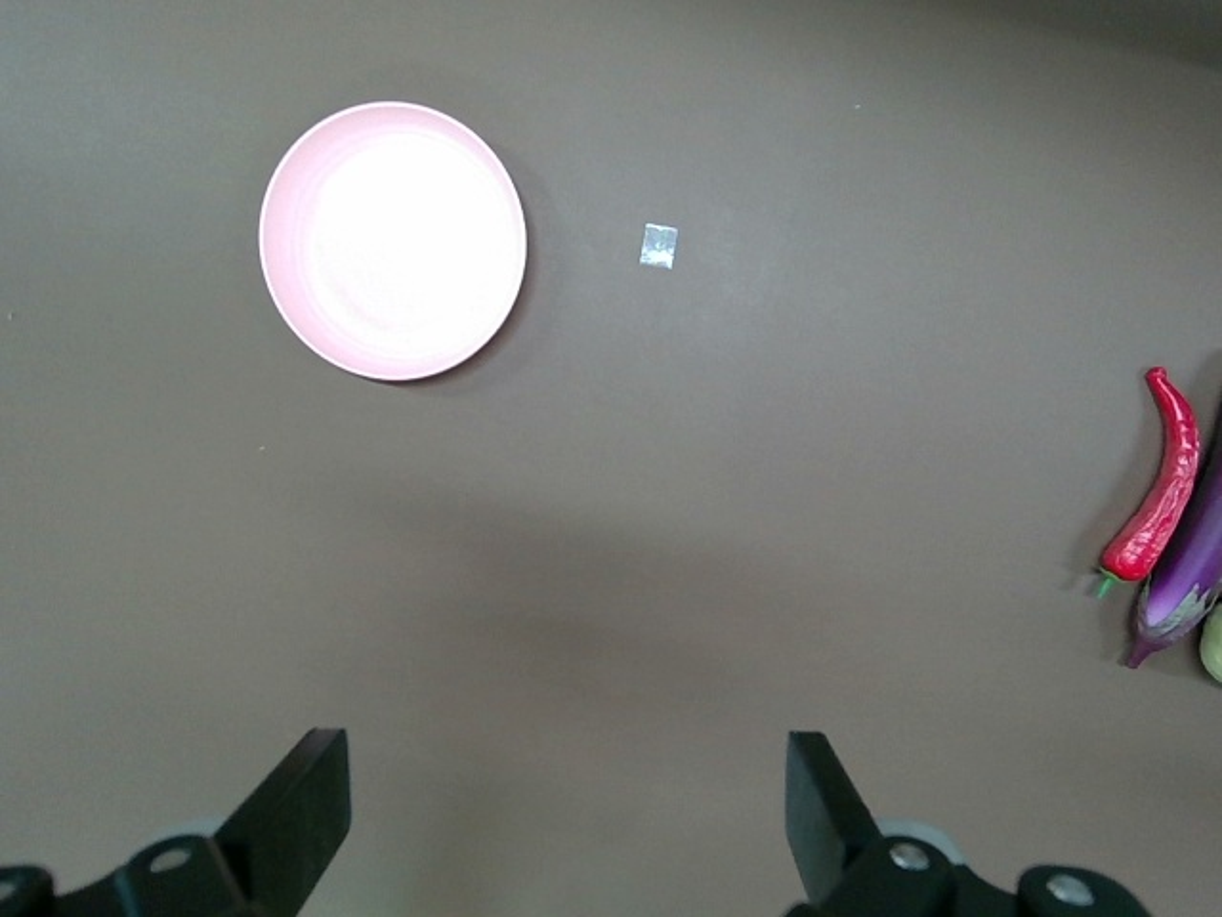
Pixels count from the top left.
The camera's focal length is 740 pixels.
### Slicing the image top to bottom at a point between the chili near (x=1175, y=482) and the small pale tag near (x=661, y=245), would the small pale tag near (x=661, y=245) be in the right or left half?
Left.

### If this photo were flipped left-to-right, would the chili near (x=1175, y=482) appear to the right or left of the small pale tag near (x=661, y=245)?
Left.

